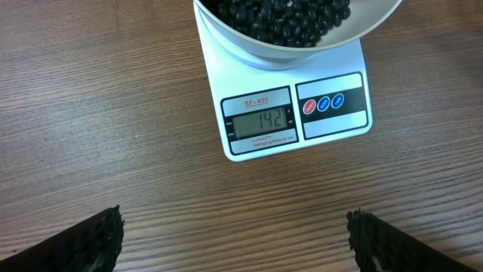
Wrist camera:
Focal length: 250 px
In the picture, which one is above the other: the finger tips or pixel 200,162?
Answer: In the picture, pixel 200,162 is above the finger tips.
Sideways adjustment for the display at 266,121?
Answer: Just about 0.9 in right.
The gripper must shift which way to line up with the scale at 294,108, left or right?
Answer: My answer: right.
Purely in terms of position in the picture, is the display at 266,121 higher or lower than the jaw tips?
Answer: In the picture, the display at 266,121 appears higher than the jaw tips.
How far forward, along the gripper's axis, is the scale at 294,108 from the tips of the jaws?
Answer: Close to 6.1 in.
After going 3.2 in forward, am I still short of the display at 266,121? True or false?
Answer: True
